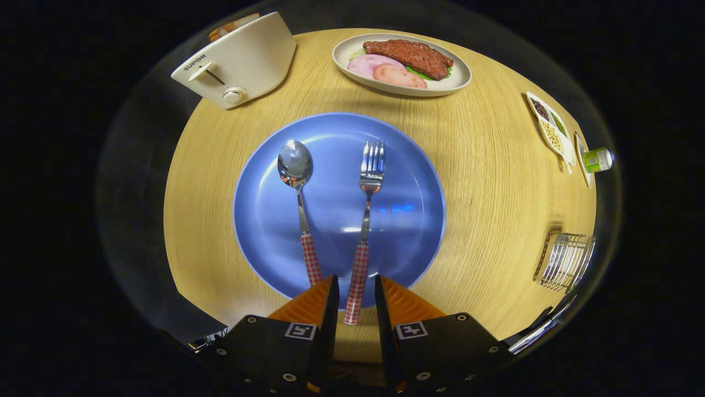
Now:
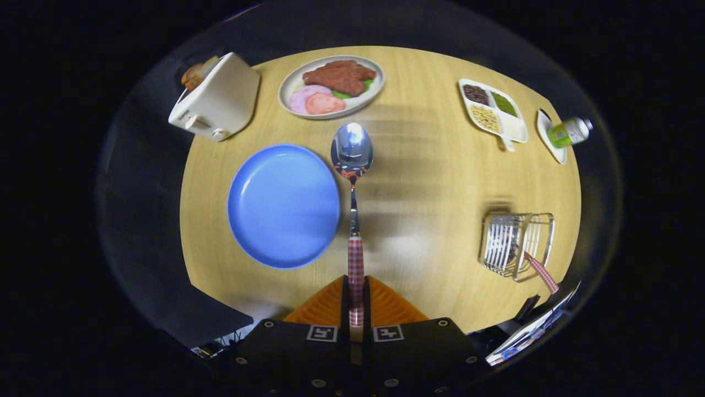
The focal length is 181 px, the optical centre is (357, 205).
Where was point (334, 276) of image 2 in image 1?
hidden
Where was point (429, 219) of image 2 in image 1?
[512, 239]
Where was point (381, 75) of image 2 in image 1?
[464, 66]
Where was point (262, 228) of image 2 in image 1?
[295, 245]
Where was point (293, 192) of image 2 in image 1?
[356, 193]
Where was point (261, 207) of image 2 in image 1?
[295, 211]
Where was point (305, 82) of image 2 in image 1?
[367, 51]
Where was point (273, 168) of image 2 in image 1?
[321, 150]
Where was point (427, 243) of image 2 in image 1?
[505, 265]
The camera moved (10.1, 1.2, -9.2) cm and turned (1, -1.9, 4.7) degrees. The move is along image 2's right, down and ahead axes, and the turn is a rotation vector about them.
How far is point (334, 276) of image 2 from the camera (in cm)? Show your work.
Match in image 1: hidden, so can't triangulate
Depth by eye ≈ 26.1 cm
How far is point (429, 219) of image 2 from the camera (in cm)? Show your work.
Match in image 1: (512, 239)
Lens distortion: too large to triangulate
Depth by eye ≈ 24.6 cm
